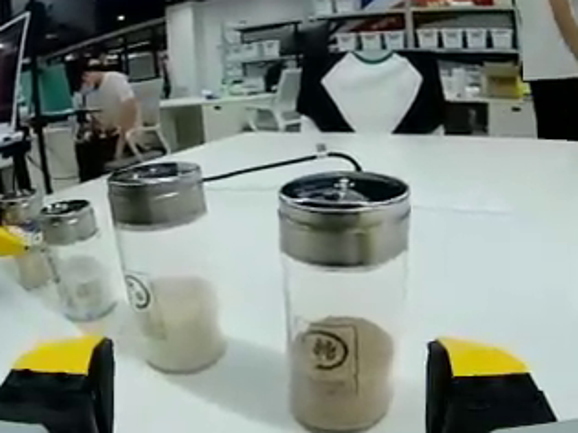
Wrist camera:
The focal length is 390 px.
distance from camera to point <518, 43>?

3736 mm.

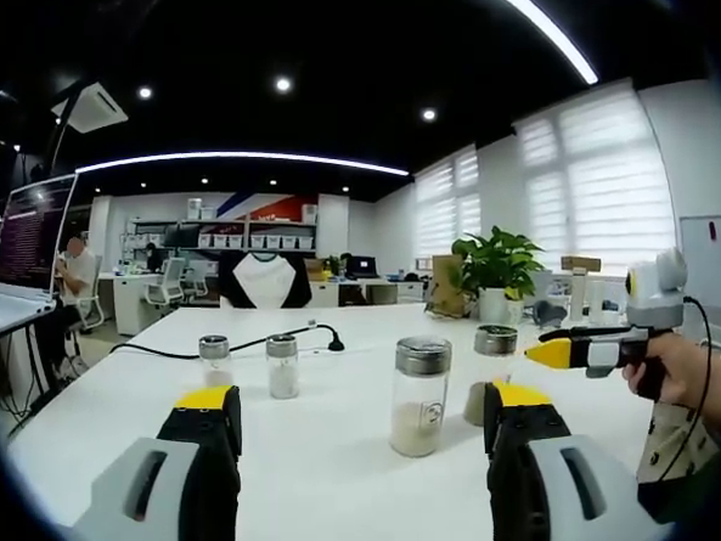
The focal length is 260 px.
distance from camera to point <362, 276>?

3493 mm.

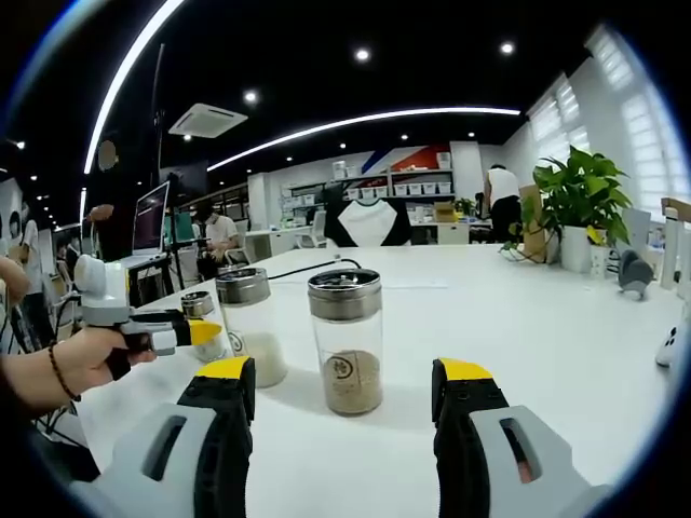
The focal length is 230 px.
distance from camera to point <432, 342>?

266 mm.

